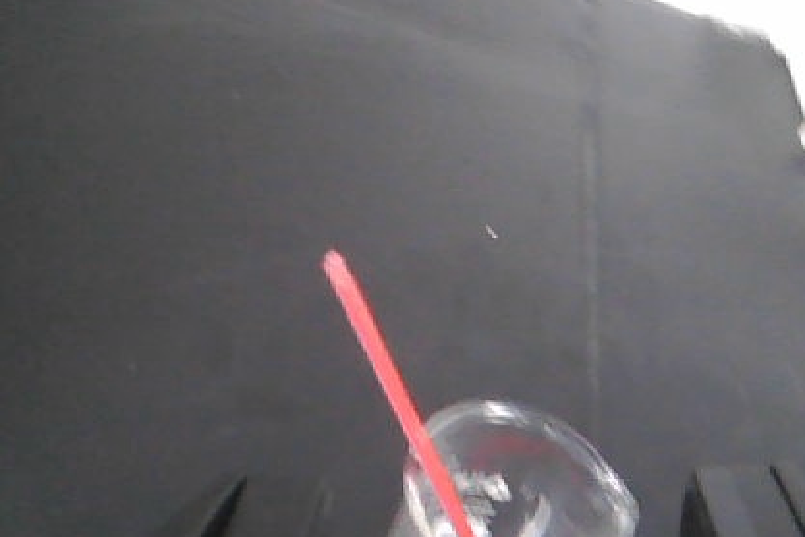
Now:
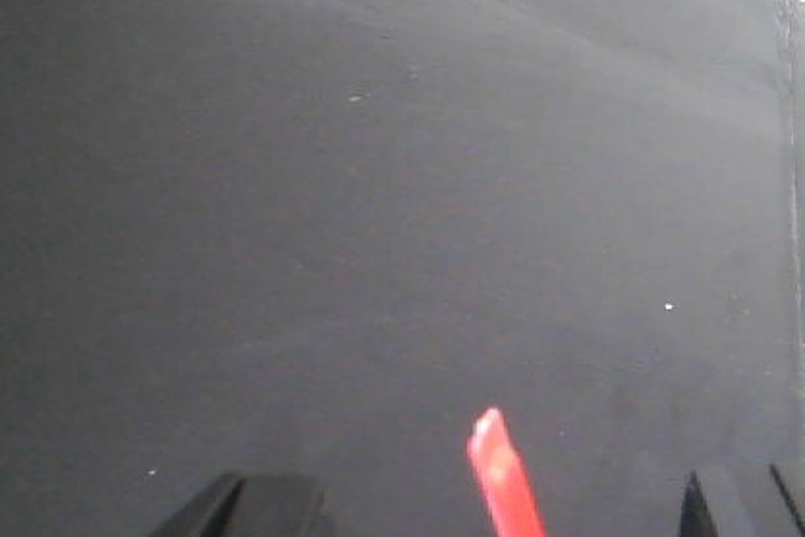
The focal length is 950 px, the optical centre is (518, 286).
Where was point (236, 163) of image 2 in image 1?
[151, 153]
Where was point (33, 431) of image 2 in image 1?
[44, 348]
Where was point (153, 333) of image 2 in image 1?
[113, 278]
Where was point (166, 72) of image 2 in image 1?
[85, 86]
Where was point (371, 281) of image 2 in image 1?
[266, 231]
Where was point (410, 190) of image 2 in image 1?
[288, 162]
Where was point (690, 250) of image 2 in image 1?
[508, 190]
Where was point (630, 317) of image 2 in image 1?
[463, 243]
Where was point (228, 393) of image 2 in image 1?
[174, 314]
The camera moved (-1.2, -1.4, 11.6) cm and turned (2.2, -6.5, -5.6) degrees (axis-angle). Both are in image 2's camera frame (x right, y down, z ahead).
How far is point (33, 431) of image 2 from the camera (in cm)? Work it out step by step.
In image 1: (44, 348)
Lens distortion: small
Corrected for the turn = (44, 348) rotated by (-2.2, 6.5, 5.6) degrees = (166, 341)
Shift in x = 166 - 33 = 133 px
Pixels from centre = 166 - 518 = -352 px
Depth = (focal length * move right - pixels from centre * move ahead) / shift = (950 * (-1.2) - (-352) * 11.6) / 133 = (-1140 - (-4083.2)) / 133 = 2943.2 / 133 = 22.1 cm
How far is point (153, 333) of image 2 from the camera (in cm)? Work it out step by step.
In image 1: (113, 278)
Lens distortion: small
Corrected for the turn = (113, 278) rotated by (-2.2, 6.5, 5.6) degrees = (236, 281)
Shift in x = 236 - 153 = 83 px
Pixels from centre = 236 - 518 = -282 px
Depth = (focal length * move right - pixels from centre * move ahead) / shift = (950 * (-1.2) - (-282) * 11.6) / 83 = (-1140 - (-3271.2)) / 83 = 2131.2 / 83 = 25.7 cm
